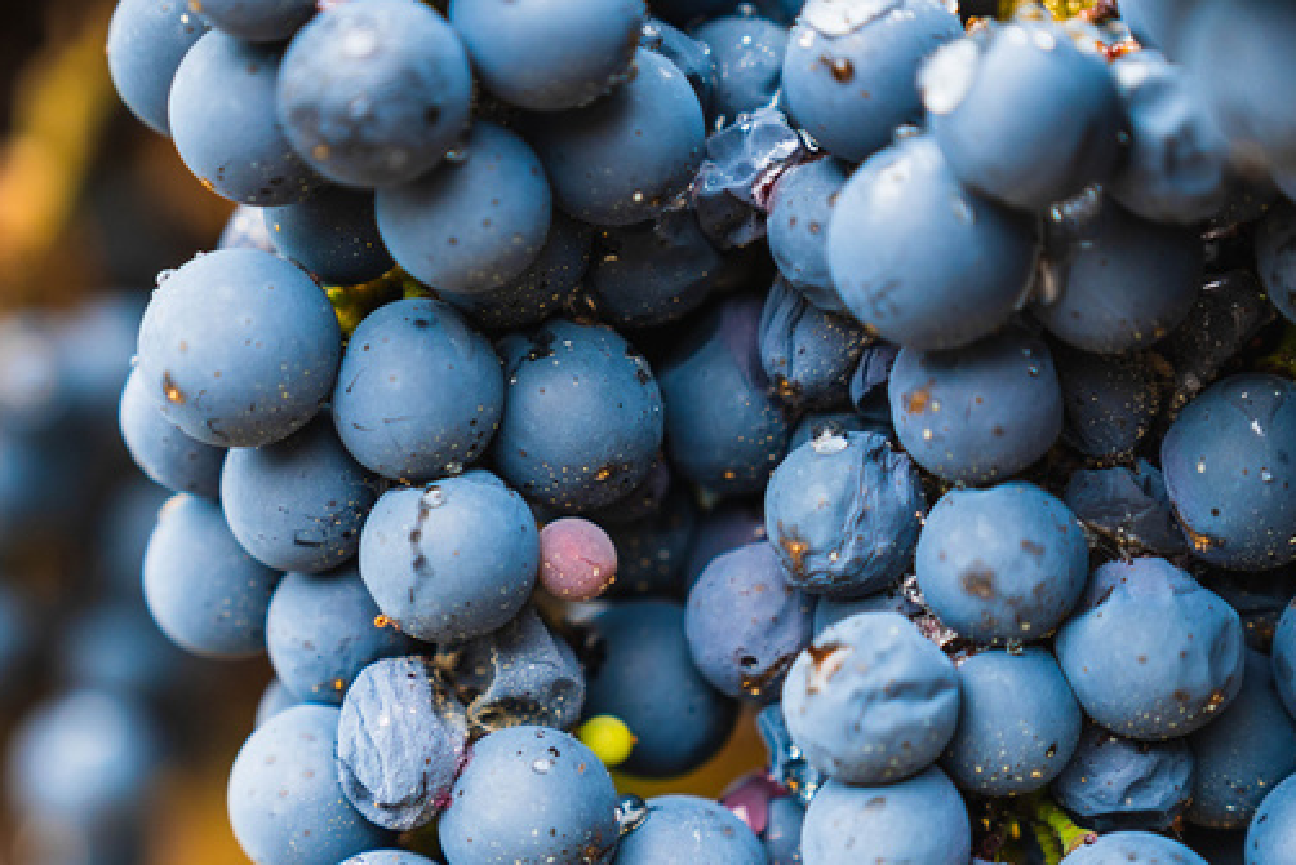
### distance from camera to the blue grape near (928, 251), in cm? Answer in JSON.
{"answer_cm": 12.0}

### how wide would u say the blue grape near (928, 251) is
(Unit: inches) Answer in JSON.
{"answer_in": 0.5}

